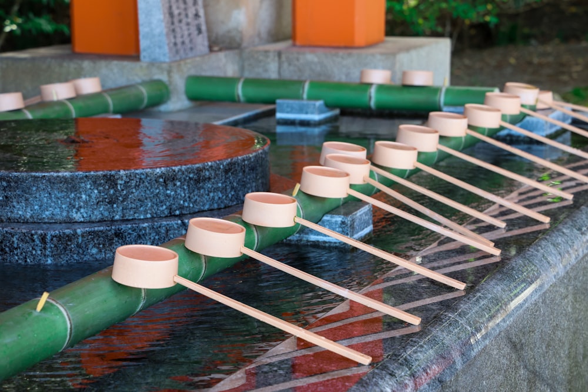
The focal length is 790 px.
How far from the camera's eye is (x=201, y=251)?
2217 millimetres

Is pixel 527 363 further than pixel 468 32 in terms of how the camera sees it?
No

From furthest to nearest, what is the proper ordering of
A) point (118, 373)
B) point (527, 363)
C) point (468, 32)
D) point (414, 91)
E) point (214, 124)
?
point (468, 32) > point (414, 91) > point (214, 124) > point (527, 363) > point (118, 373)

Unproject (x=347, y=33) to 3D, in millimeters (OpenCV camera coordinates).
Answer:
(484, -1461, 7098)

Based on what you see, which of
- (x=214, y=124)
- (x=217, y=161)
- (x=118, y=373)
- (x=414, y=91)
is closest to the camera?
(x=118, y=373)

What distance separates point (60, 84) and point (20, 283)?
2.54m

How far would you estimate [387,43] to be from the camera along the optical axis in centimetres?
744

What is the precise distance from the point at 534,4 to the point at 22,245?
15.0 m

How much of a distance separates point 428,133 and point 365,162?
582mm

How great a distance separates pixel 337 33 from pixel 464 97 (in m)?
2.02

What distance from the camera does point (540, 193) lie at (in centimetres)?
364

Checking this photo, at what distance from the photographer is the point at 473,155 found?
15.6 feet

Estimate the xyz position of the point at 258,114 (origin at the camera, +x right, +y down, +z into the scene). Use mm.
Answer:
(-284, -653, 6297)

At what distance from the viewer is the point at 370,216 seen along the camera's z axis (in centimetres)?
326

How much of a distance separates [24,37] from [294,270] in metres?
10.2

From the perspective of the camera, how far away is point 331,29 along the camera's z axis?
7.16 meters

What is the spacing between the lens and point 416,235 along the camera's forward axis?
3189mm

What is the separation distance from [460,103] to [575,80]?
24.8 feet

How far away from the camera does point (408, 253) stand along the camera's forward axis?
2932 mm

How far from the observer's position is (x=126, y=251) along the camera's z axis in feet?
6.81

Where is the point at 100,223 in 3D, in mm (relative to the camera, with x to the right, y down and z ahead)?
(-742, 104, 3029)

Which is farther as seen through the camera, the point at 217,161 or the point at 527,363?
the point at 217,161

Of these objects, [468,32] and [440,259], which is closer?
[440,259]
